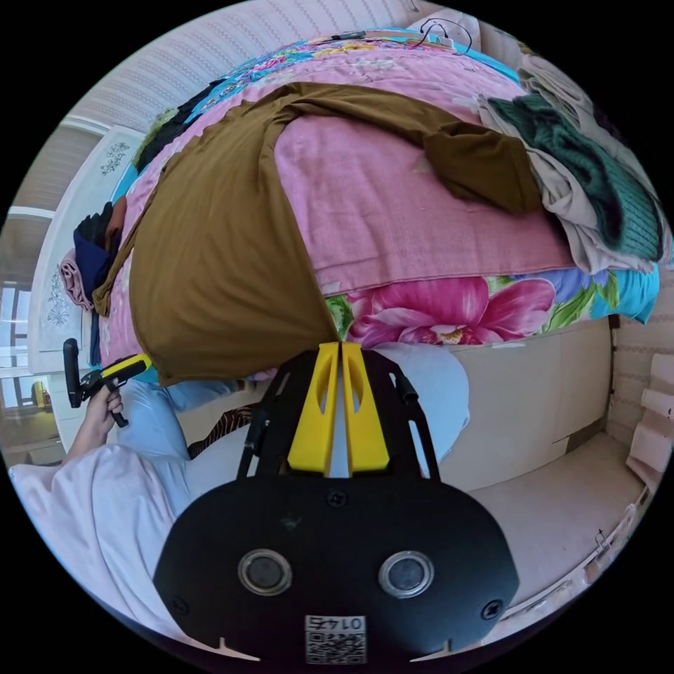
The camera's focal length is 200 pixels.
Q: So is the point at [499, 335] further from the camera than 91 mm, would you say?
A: yes
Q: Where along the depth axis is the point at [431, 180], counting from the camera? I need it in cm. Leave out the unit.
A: 12.0
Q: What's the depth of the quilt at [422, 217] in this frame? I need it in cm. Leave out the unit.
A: 12.7
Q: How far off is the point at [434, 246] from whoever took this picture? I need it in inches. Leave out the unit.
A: 5.1
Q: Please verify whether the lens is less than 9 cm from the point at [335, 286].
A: no
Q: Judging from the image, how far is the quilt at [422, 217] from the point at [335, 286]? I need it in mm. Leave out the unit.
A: 91
